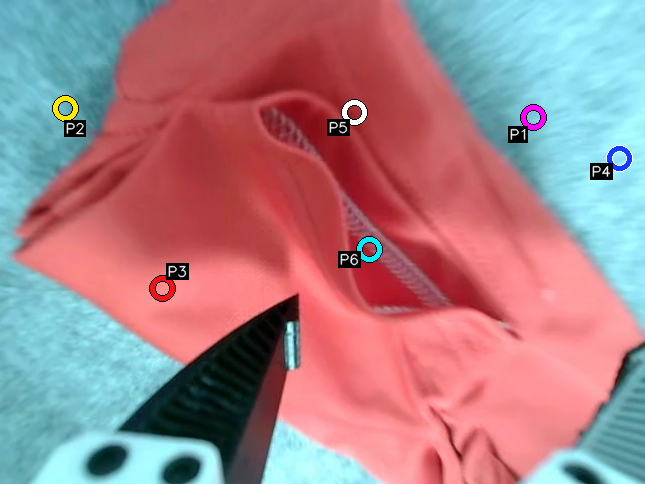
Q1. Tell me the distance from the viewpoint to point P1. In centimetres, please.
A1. 14

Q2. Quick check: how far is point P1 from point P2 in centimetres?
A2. 14

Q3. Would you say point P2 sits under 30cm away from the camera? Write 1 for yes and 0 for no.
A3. 1

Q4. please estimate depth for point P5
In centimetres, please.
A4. 13

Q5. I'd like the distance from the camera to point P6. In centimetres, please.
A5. 14

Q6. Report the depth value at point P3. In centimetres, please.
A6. 13

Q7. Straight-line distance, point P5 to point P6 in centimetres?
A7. 4

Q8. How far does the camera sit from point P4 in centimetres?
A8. 14

